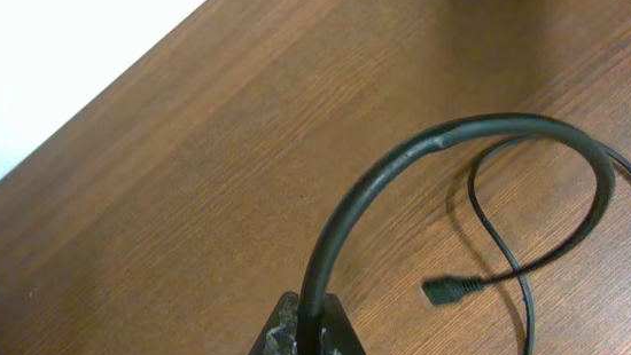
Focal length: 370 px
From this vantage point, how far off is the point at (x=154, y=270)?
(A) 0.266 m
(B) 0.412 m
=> B
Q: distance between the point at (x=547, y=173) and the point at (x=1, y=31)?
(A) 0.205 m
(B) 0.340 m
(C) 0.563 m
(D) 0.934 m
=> C
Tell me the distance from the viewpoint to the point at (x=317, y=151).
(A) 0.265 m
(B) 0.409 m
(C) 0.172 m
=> B
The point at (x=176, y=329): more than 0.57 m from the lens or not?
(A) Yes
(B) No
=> B
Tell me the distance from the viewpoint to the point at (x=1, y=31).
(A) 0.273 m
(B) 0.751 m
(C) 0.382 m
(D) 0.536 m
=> C
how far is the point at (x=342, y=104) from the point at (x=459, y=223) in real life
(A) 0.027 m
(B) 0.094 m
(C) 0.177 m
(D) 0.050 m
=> C
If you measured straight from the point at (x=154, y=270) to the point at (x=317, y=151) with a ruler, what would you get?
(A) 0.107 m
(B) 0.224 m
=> B
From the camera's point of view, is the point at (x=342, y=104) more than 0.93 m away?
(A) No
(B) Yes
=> A
